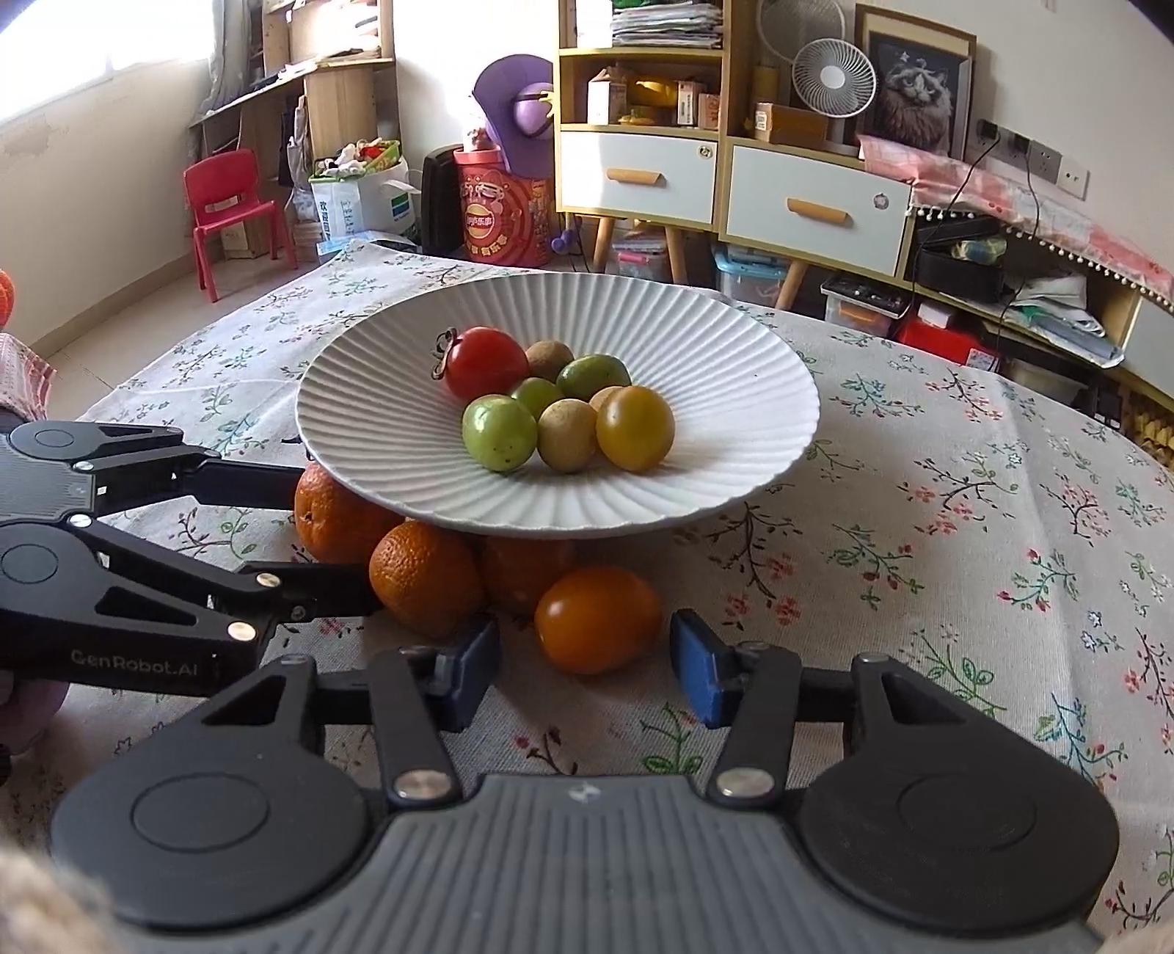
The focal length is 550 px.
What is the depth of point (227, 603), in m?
0.114
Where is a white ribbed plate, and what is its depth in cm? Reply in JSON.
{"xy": [376, 422], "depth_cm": 20.3}
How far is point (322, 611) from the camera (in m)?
0.147
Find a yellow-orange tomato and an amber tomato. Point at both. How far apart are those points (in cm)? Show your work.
Yellow-orange tomato: at (601, 617), depth ≈ 14.3 cm
Amber tomato: at (633, 425), depth ≈ 18.7 cm
Difference across the image ≈ 5.8 cm
Depth difference = 18.7 − 14.3 = 4.4 cm
Total distance = √(difference across the image² + depth difference²) = √(5.8² + 4.4²) = 7.3 cm
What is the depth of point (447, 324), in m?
0.266
